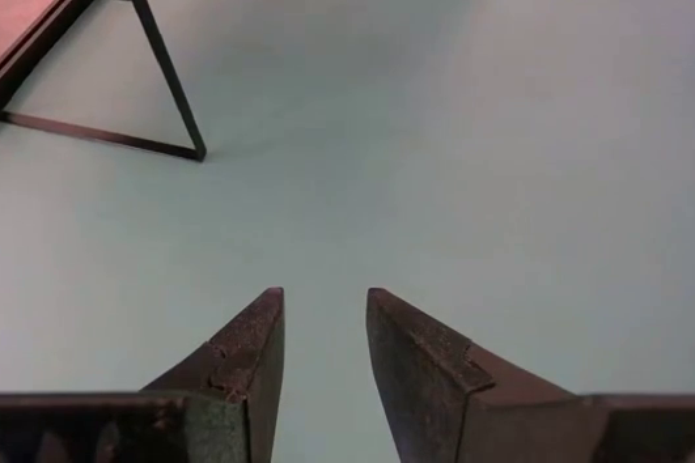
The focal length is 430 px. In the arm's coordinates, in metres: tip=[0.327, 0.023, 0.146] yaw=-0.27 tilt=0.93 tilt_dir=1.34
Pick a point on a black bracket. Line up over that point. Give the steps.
Black bracket: pixel (174, 84)
Where the gripper would land: (320, 412)
Error right in the picture ≈ -0.086 m
Error up in the picture ≈ 0.179 m
Picture right, in the arm's axes = (cos(yaw), sin(yaw)) = (cos(-0.27), sin(-0.27)) = (0.964, -0.267)
Picture up, in the arm's axes = (-sin(yaw), cos(yaw)) = (0.267, 0.964)
Move = error right × picture right + error up × picture up = -0.086 × (0.964, -0.267) + 0.179 × (0.267, 0.964) = (-0.035, 0.196) m
Goal = tip + move = (0.327, 0.023) + (-0.035, 0.196) = (0.292, 0.219) m
Distance to move = √((-0.035)² + 0.196²) = 0.199 m
Lined up to begin with (within 0.02 m)? 0.199 ≥ 0.02, so no
